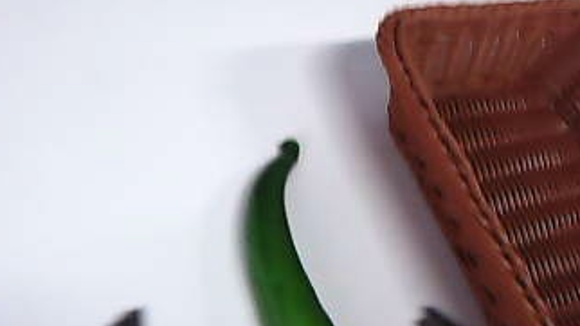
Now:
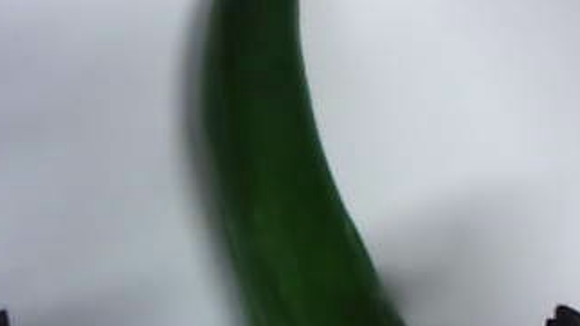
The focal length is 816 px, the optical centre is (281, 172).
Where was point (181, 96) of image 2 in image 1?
[228, 235]
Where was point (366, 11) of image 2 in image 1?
[306, 208]
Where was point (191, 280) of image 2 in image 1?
[232, 309]
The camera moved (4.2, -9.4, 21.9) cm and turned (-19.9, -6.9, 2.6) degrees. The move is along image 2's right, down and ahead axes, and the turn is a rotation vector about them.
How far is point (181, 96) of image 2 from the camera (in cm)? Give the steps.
Same point in image 1: (228, 235)
Lens distortion: small
With the camera's turn undone = (228, 235) rotated by (19.9, 6.9, -2.6) degrees = (324, -54)
Disparity in y = -54 - 96 = -150 px
Pixels from centre = -54 - 172 = -226 px
Depth = (focal length * move down - pixels from centre * move ahead) / disparity = (816 * (-9.4) - (-226) * 21.9) / (-150) = (-7670.4 - (-4949.4)) / (-150) = -2721 / (-150) = 18.1 cm
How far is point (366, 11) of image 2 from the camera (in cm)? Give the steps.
Same point in image 1: (306, 208)
Lens distortion: small
With the camera's turn undone = (306, 208) rotated by (19.9, 6.9, -2.6) degrees = (405, -88)
Disparity in y = -88 - 11 = -99 px
Pixels from centre = -88 - 172 = -260 px
Depth = (focal length * move down - pixels from centre * move ahead) / disparity = (816 * (-9.4) - (-260) * 21.9) / (-99) = (-7670.4 - (-5694)) / (-99) = -1976.4 / (-99) = 20.0 cm
